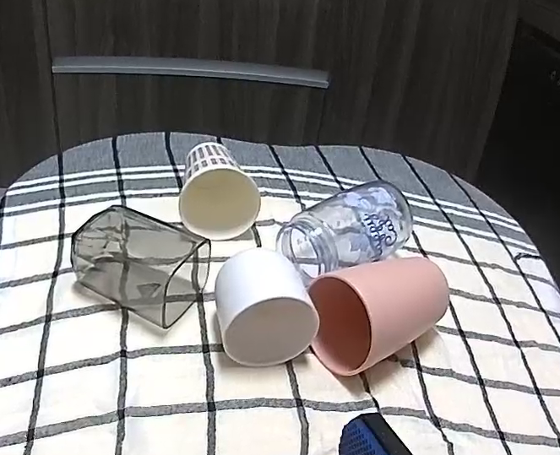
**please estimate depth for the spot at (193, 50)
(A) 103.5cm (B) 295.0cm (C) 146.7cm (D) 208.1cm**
(A) 103.5cm

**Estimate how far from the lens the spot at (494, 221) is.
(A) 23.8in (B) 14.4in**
(A) 23.8in

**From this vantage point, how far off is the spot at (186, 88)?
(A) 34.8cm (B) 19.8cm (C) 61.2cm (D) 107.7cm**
(D) 107.7cm

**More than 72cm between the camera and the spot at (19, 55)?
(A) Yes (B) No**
(A) Yes

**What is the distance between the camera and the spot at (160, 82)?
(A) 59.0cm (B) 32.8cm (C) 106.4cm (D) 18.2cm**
(C) 106.4cm

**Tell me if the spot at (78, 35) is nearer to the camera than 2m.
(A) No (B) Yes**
(B) Yes

